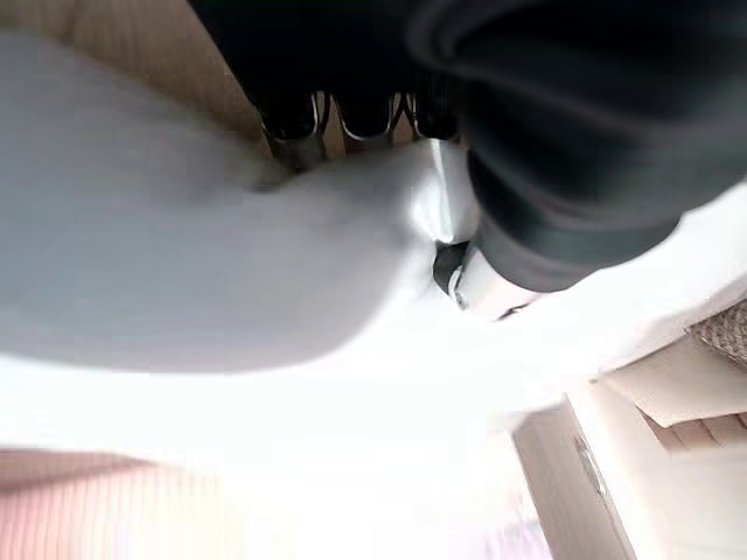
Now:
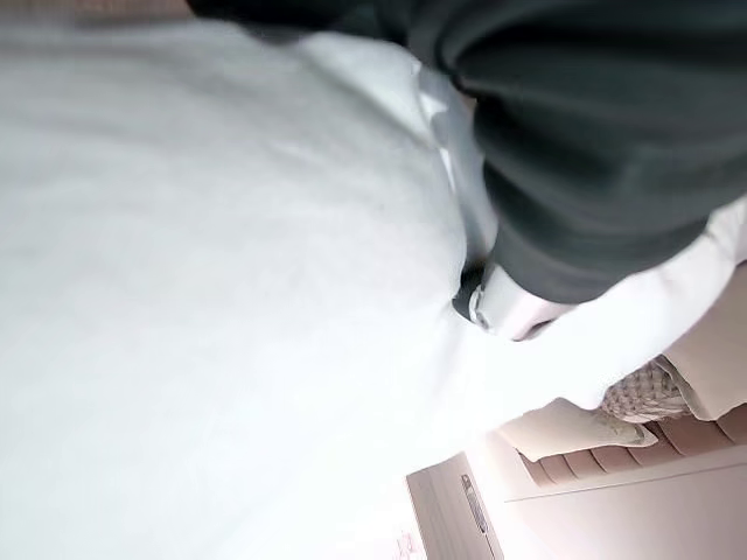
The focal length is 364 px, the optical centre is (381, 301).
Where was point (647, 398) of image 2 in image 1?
out of view
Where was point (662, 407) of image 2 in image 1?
out of view
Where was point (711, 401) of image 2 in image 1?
out of view
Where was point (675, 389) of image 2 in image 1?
out of view
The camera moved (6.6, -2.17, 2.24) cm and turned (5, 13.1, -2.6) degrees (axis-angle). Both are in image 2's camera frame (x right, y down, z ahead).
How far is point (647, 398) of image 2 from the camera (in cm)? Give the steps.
Match in image 1: out of view, so can't triangulate
Depth ≈ 99.7 cm
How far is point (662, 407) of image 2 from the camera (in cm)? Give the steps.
Match in image 1: out of view, so can't triangulate
Depth ≈ 100.1 cm
